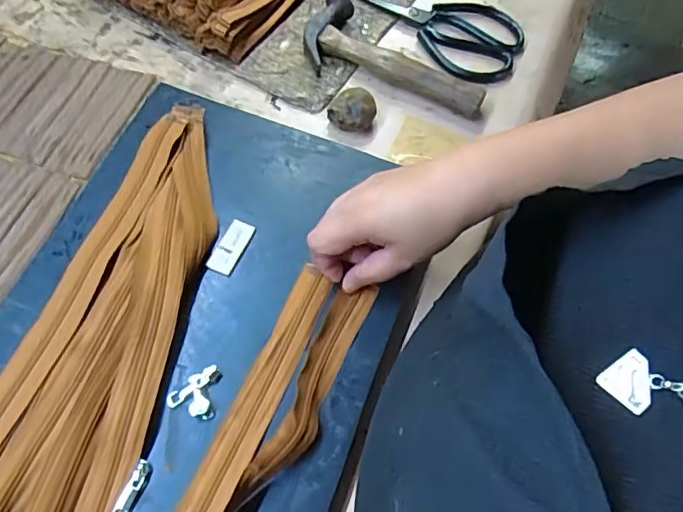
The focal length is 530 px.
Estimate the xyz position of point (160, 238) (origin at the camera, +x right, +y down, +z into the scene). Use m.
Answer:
(-0.146, -0.014, 0.426)

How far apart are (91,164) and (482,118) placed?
1.258ft

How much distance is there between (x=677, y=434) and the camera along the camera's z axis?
0.19m

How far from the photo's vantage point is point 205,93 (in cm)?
54.0

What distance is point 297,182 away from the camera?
1.565 ft

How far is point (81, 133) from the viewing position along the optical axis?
1.652ft

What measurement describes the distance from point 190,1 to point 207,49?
46 millimetres

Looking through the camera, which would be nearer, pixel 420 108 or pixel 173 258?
pixel 173 258

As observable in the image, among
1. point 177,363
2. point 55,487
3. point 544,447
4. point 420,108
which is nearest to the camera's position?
point 544,447

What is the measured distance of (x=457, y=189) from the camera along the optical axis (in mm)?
370

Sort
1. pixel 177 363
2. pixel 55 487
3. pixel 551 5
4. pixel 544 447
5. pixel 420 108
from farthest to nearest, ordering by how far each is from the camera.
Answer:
pixel 551 5 > pixel 420 108 > pixel 177 363 > pixel 55 487 > pixel 544 447

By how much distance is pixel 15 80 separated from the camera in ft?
1.74

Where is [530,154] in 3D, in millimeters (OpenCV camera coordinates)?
(132, -71, 370)

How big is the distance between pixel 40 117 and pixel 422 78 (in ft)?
1.23

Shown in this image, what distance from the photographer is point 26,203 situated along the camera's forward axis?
1.542 ft

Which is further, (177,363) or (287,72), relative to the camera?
(287,72)

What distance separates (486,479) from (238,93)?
44.8 centimetres

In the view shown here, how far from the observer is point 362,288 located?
0.43 m

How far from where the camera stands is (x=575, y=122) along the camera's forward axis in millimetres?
380

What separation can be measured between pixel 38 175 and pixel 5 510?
0.931 ft

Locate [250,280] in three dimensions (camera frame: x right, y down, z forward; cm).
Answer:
(-7.5, 2.0, 43.7)

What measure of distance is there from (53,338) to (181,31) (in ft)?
1.12

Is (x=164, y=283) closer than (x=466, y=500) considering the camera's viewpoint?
No
